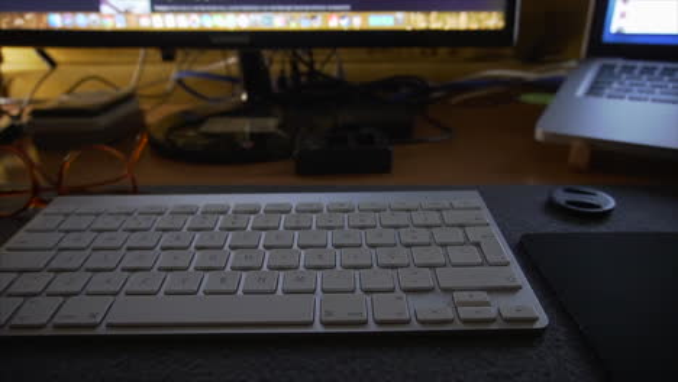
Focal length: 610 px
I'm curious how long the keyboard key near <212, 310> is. 9.4 centimeters
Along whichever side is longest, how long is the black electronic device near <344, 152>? 6.7 centimeters
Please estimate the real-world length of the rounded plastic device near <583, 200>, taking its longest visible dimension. 4.0 centimeters
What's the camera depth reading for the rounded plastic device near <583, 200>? 37.1 centimeters
